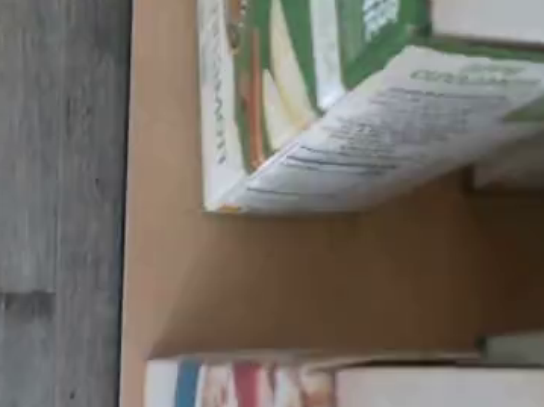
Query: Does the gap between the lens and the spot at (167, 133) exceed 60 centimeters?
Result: no
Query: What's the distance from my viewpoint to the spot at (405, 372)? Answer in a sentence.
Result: The camera sees the spot at (405, 372) at a depth of 15.3 centimeters.
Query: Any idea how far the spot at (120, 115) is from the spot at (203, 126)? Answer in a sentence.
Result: The vector from the spot at (120, 115) to the spot at (203, 126) has a length of 10.1 centimeters.
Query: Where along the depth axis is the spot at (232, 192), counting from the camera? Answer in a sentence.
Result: The distance between the lens and the spot at (232, 192) is 31.4 centimeters.
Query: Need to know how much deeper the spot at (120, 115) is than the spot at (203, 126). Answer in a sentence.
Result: The distance from the camera to the spot at (120, 115) exceeds that to the spot at (203, 126) by 8.9 centimeters.
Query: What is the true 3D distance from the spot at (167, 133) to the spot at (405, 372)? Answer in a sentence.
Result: The straight-line distance between the spot at (167, 133) and the spot at (405, 372) is 22.2 centimeters.
